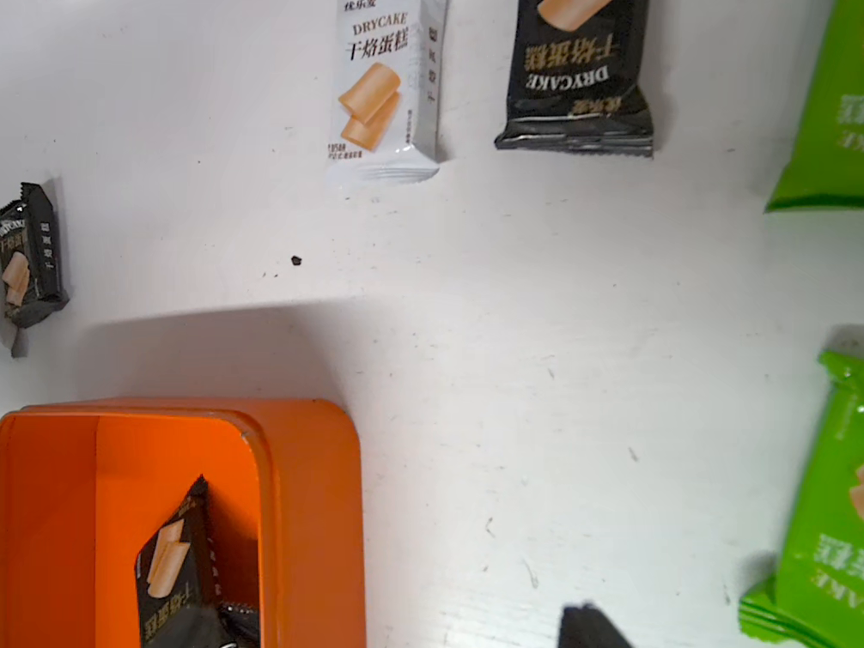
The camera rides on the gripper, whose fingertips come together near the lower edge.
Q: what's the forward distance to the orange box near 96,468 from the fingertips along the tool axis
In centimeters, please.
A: About 19.8 centimeters along the axis.
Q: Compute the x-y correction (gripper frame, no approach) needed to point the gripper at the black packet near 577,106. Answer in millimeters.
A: Move the gripper 63 millimeters right and 58 millimeters up.
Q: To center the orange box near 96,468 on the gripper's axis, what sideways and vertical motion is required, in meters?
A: To line the gripper up with the orange box near 96,468 in its own frame, it should move 0.168 meters left and 0.141 meters down.
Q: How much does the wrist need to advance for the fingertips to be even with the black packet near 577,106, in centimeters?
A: Around 13.7 centimeters forward.
